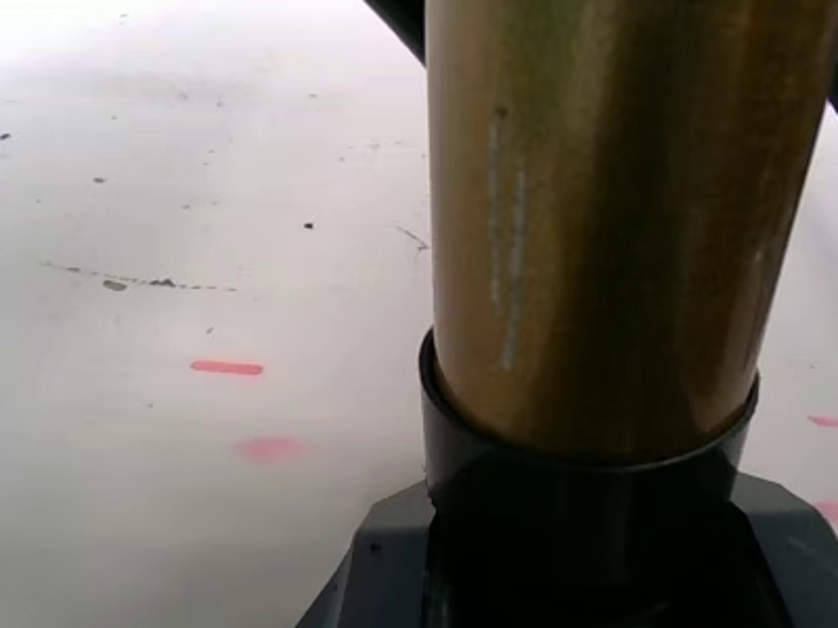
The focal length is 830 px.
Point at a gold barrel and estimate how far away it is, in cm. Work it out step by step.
Position in the image: (610, 300)
Opposite edges: (432, 187), (799, 187)
Apparent size = 799 − 432 = 367 px
Real size ≈ 2.6 cm
Distance = focal length × real size / apparent size = 830 × 2.6 / 367 = 5.9 cm
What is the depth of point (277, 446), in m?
0.117
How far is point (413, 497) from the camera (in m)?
0.083
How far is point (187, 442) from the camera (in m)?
0.117
